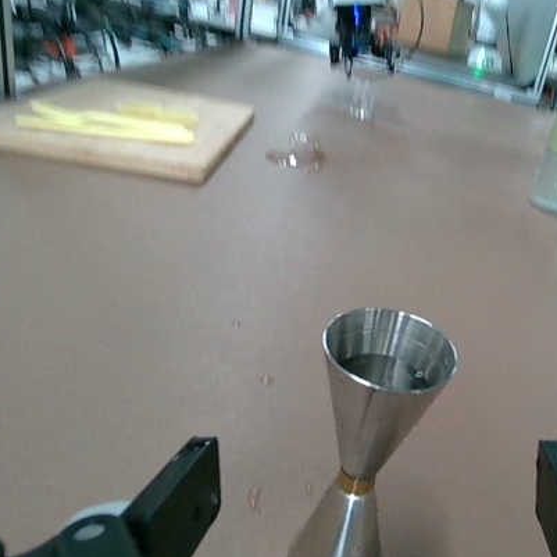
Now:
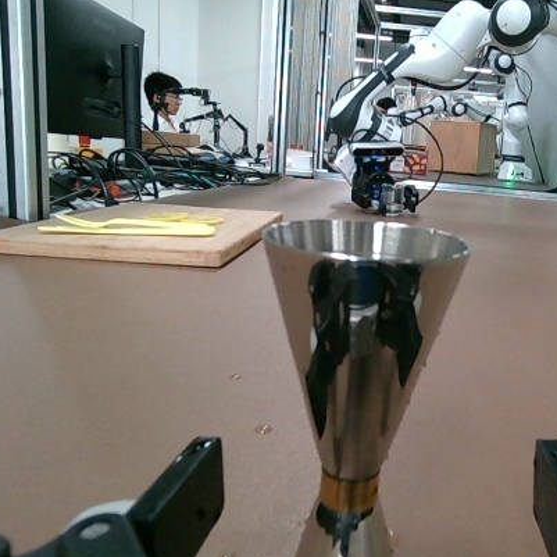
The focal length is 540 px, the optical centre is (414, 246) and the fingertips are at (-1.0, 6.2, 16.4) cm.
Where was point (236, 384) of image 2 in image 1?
[236, 332]
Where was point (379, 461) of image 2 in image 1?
[383, 463]
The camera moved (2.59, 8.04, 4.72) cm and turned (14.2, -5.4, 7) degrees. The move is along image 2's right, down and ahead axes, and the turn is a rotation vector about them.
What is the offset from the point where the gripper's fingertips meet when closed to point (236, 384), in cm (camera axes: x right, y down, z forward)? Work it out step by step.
In image 1: (236, 332)
Lens distortion: small
Without the rotation = (236, 332) rotated by (-14.2, 5.4, -7) degrees = (300, 493)
Disparity in y = 493 − 384 = 109 px
Pixels from centre = 493 − 246 = 247 px
Depth = (focal length × move down − pixels from centre × move ahead) / disparity = (540 × 8.04 − 247 × 4.72) / 109 = (4341.6 − 1165.84) / 109 = 3175.76 / 109 = 29.1 cm
Right of the camera = (x − centre x) × depth / focal length = (236 − 414) × 29.1 / 540 = -9.6 cm
Down from the camera = (y − centre y) × depth / focal length = (384 − 246) × 29.1 / 540 = 7.4 cm
Offset = (right, down, depth) − fingertips = (-9.6, 7.4, 29.1) − (-1.0, 6.2, 16.4) = (-8.6, 1.2, 12.7) cm
Between the fingers? no
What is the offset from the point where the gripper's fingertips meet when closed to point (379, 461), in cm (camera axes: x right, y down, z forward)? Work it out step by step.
In image 1: (383, 463)
Lens distortion: small
Without the rotation = (383, 463) rotated by (-14.2, 5.4, -7) degrees = (473, 639)
Disparity in y = 639 − 461 = 178 px
Pixels from centre = 639 − 246 = 393 px
Depth = (focal length × move down − pixels from centre × move ahead) / disparity = (540 × 8.04 − 393 × 4.72) / 178 = (4341.6 − 1854.96) / 178 = 2486.64 / 178 = 14.0 cm
Right of the camera = (x − centre x) × depth / focal length = (379 − 414) × 14.0 / 540 = -0.9 cm
Down from the camera = (y − centre y) × depth / focal length = (461 − 246) × 14.0 / 540 = 5.6 cm
Offset = (right, down, depth) − fingertips = (-0.9, 5.6, 14.0) − (-1.0, 6.2, 16.4) = (0.1, -0.6, -2.4) cm
Between the fingers? yes
